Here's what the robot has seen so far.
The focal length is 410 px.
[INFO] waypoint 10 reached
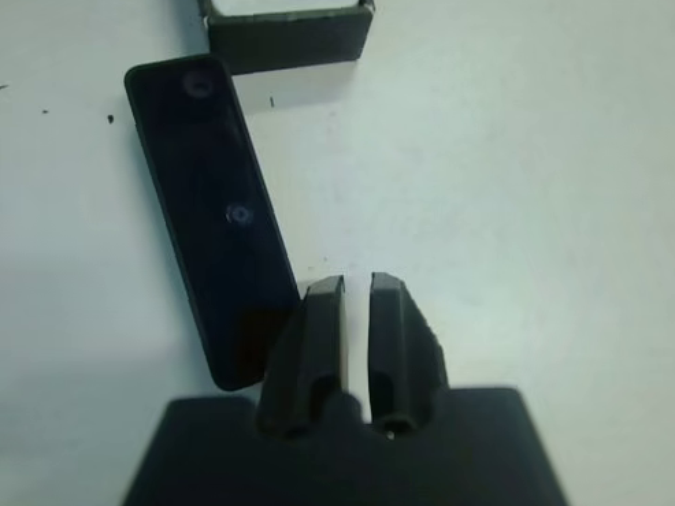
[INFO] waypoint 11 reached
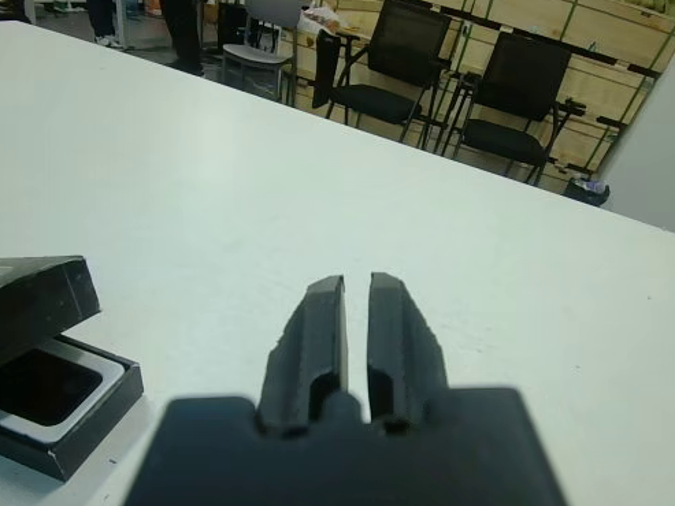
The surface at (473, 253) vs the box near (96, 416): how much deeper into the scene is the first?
22.2 cm

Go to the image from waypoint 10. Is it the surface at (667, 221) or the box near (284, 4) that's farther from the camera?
the surface at (667, 221)

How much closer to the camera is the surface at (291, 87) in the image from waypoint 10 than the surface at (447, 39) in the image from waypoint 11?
238.7 cm

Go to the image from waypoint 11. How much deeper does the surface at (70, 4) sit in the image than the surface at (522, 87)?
139.9 cm

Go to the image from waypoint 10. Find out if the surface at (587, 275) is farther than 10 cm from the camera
yes

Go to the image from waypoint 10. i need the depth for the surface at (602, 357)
14.0 cm

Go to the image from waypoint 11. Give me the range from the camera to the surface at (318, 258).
32.3 cm

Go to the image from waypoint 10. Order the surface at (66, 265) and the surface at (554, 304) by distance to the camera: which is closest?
the surface at (66, 265)

